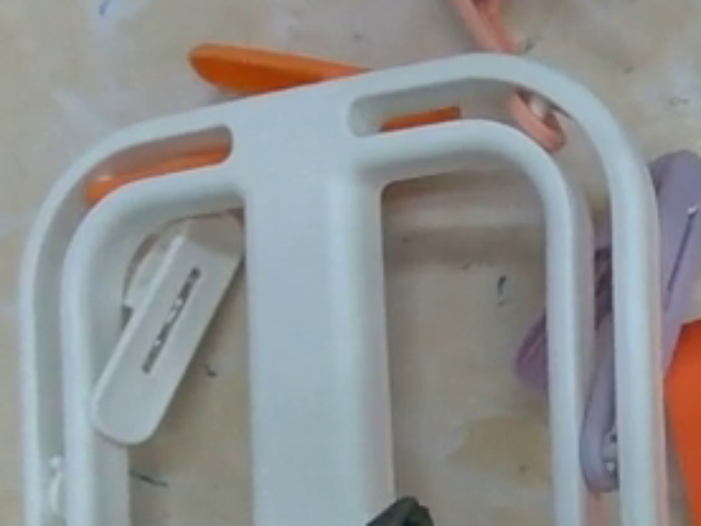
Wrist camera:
**Checking: how far is point (257,54) from my camera right now?
1) 6 inches 2) 10 inches**
2

**More than 5 inches between the camera and point (466,418)?
1) Yes 2) No**
1

**distance from camera to point (666,41)?
1) 9 inches 2) 5 inches**
1

**does point (273,217) exceed 20 inches in distance from the camera
1) No 2) Yes**
1

**How much is the distance from point (433,227) to point (257,54)?
1) 2 inches 2) 4 inches**
1

**How far back from the lens is point (433,227)?
1) 4 inches 2) 6 inches 3) 10 inches**
3

**Let me know the depth of point (641,130).
1) 5 inches 2) 1 inch 3) 9 inches 4) 3 inches**
3

**What's the depth of point (234,214) in this frame?
1) 3 inches 2) 1 inch 3) 5 inches 4) 10 inches**
4

